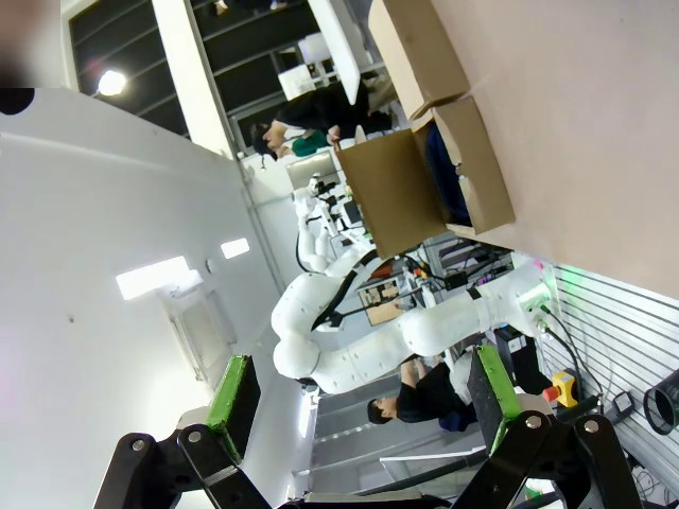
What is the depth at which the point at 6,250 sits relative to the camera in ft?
4.79

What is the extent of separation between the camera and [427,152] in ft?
2.47

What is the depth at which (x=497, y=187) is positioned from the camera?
0.65 metres

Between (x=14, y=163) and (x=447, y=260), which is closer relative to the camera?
(x=14, y=163)

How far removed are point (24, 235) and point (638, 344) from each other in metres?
2.54

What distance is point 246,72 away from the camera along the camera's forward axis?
514.8 cm

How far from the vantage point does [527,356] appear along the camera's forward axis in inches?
85.99

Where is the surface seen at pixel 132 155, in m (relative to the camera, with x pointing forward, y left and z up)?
(3.024, 1.856, 0.968)

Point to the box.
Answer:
(424, 180)

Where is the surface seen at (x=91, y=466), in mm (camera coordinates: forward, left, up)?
(1496, 1271, -1038)

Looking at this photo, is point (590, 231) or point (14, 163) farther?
point (14, 163)

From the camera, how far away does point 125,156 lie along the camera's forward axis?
9.572 ft

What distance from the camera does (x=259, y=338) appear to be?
434.0cm

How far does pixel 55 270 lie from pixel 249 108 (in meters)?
4.19

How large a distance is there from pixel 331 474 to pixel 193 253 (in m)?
2.75

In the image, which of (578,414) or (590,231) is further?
(578,414)

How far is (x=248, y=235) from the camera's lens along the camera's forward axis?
531.4cm

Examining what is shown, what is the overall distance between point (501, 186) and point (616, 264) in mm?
299
